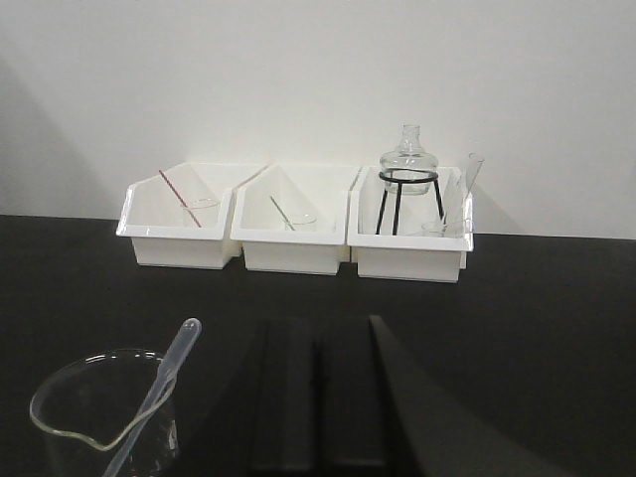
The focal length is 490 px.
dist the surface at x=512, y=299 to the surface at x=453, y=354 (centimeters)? 14.2
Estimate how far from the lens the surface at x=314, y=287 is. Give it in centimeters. 60.2
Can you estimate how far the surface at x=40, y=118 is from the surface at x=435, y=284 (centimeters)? 73.9
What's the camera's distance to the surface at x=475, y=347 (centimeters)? 47.0
